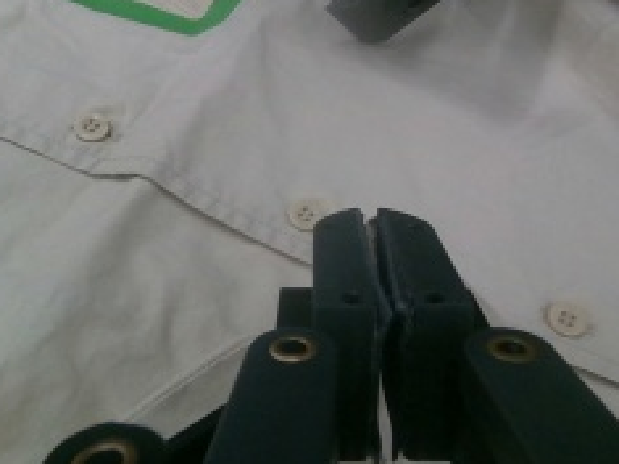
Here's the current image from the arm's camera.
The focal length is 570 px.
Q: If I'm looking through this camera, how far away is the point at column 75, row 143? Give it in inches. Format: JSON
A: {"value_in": 6.7}
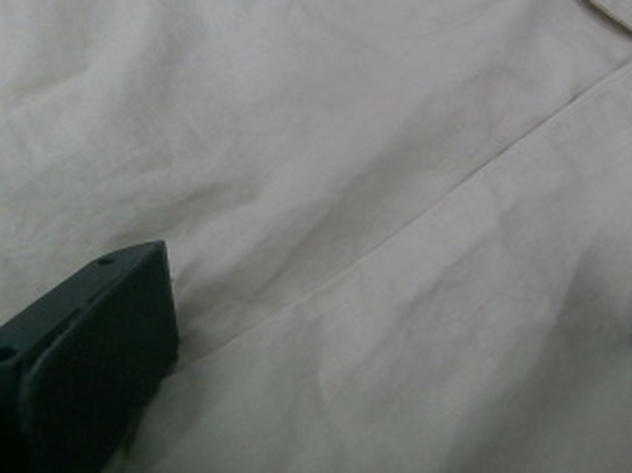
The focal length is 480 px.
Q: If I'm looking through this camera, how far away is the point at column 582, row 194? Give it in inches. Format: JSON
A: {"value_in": 4.0}
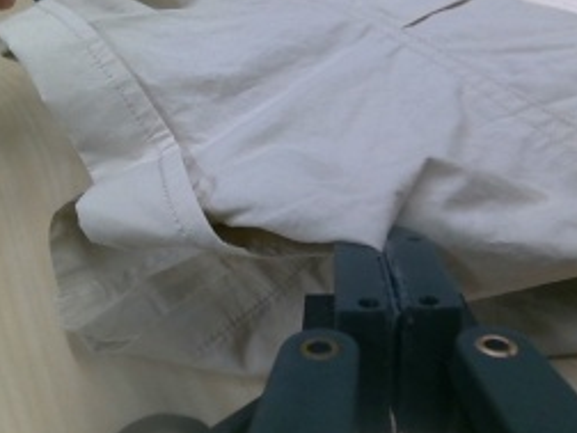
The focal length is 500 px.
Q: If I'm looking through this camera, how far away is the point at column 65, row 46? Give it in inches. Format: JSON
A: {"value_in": 7.2}
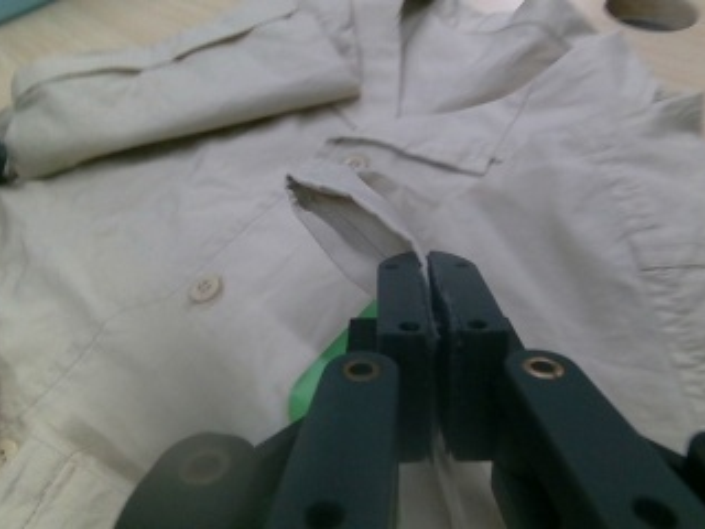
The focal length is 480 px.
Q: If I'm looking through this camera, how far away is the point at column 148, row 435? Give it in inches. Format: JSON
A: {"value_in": 5.2}
